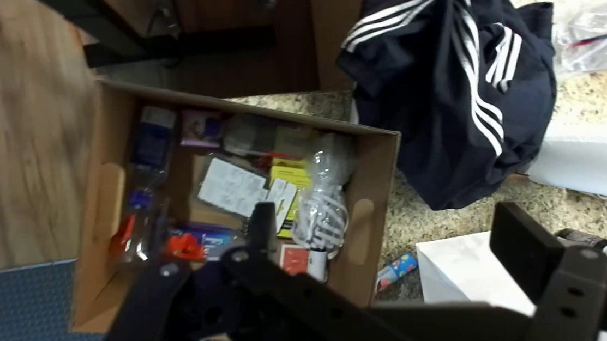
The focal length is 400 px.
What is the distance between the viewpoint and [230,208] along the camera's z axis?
0.730 metres

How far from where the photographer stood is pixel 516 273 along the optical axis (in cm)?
14.0

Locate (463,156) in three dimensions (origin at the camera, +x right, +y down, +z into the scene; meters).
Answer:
(0.265, -0.024, 0.659)

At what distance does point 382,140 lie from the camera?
60.1 centimetres

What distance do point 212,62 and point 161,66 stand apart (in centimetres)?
17.9

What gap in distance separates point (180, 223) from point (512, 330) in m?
0.696

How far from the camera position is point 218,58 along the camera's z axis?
4.947 feet

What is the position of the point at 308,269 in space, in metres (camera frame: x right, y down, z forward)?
(0.010, 0.183, 0.734)

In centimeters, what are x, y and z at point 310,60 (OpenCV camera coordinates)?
(2.6, -42.7, 156.0)

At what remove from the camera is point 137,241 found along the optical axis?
0.640 meters

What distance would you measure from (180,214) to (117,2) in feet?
3.383

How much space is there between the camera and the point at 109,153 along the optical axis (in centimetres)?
54.4

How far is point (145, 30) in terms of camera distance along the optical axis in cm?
143.0

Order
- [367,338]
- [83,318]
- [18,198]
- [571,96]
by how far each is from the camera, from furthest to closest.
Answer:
[18,198] → [571,96] → [83,318] → [367,338]

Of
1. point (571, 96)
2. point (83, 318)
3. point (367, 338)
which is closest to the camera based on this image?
point (367, 338)

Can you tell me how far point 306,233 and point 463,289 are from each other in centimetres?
27.1

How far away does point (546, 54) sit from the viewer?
0.742 metres

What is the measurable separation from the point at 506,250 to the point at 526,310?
0.516 m

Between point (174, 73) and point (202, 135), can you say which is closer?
point (202, 135)

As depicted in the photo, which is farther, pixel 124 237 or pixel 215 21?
pixel 215 21

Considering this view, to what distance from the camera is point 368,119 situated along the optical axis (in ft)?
2.494

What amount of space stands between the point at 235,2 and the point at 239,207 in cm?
103.9

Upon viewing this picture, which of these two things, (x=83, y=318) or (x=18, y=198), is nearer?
(x=83, y=318)
